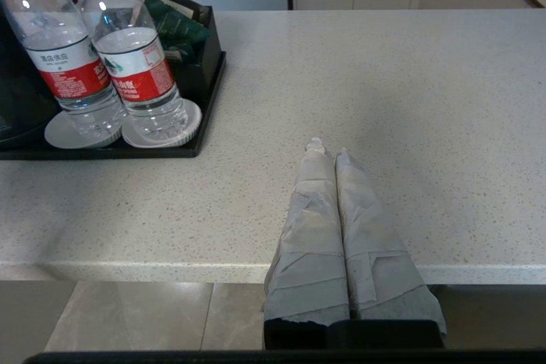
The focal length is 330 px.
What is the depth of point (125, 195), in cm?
31.9
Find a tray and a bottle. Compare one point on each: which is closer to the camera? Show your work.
Tray: pixel (37, 150), depth ≈ 36.5 cm
Bottle: pixel (118, 20), depth ≈ 29.7 cm
Comparison: 29.7 < 36.5
Closer to the camera: bottle
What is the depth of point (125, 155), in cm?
35.8
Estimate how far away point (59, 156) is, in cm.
36.3
